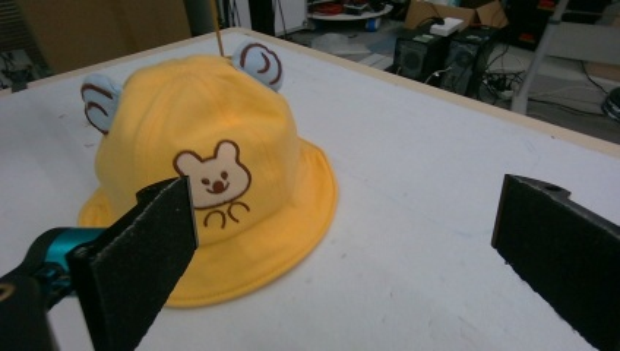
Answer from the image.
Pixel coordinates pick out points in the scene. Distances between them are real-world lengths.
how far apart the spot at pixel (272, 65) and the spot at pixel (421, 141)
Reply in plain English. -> ~0.188 meters
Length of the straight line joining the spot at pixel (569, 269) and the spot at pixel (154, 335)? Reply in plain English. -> Just about 0.214 meters.
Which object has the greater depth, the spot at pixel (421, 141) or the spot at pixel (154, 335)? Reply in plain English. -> It's the spot at pixel (421, 141).
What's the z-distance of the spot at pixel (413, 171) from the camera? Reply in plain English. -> Depth: 0.308 meters.
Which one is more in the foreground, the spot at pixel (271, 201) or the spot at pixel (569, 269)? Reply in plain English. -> The spot at pixel (569, 269), I think.
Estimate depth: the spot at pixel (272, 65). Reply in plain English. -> Around 0.248 meters.
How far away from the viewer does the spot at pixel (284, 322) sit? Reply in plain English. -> 0.200 meters from the camera.
